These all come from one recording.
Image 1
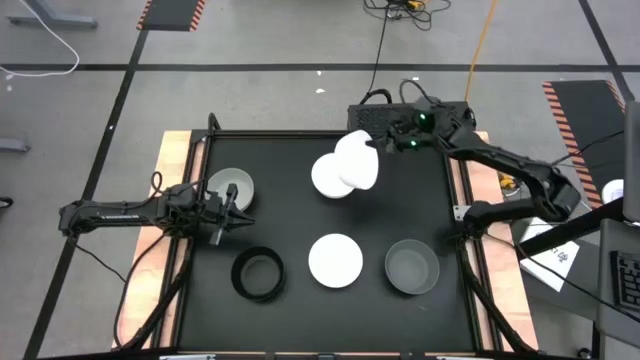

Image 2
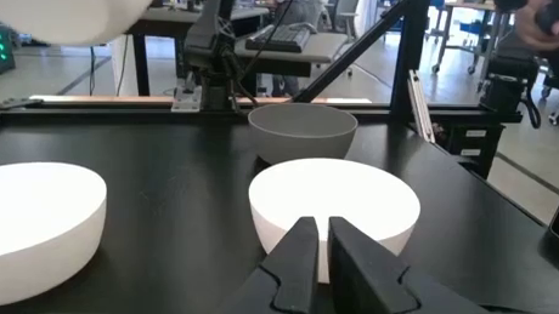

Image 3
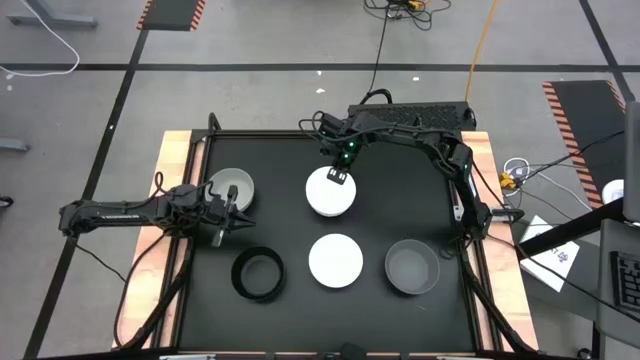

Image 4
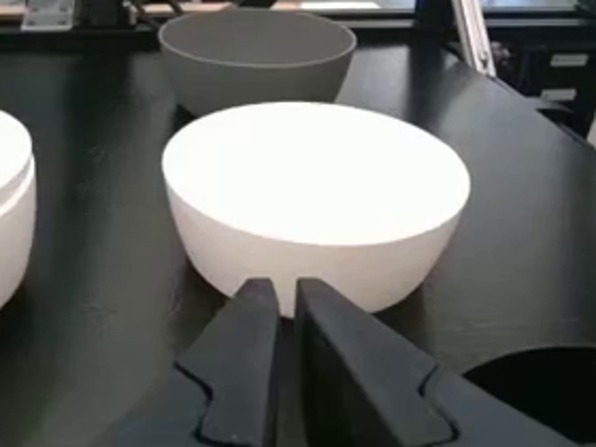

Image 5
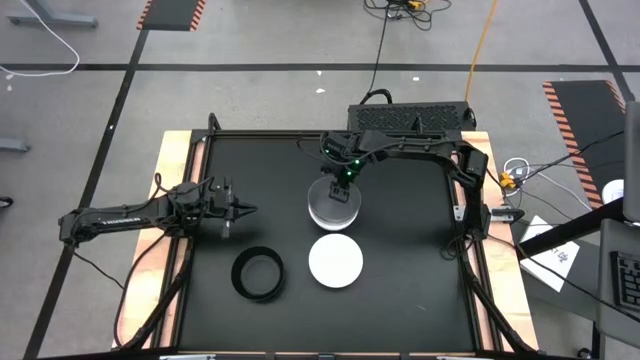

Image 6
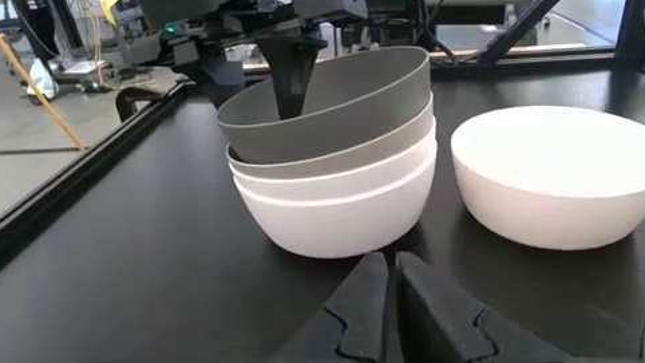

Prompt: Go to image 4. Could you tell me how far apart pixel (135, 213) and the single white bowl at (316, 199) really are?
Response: The distance is about 11 centimetres.

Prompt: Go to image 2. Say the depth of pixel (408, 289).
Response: Around 6 centimetres.

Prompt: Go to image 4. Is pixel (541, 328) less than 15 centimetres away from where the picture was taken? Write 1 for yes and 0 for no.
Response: 0

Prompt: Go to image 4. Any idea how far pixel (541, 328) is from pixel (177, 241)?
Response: Somewhere around 20 centimetres.

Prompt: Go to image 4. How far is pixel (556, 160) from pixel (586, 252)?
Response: About 12 centimetres, straight-line.

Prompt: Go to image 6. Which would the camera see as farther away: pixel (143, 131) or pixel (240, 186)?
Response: I'd go with pixel (143, 131).

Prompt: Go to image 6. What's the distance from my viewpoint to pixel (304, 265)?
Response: Pixel (304, 265) sits about 32 centimetres away.

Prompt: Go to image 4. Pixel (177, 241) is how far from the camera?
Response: I'd say 39 centimetres.

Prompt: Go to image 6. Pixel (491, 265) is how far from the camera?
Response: I'd say 30 centimetres.

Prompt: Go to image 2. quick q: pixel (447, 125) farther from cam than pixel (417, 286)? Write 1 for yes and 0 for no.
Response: 1

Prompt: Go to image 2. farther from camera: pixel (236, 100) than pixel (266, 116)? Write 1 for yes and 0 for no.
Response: 1

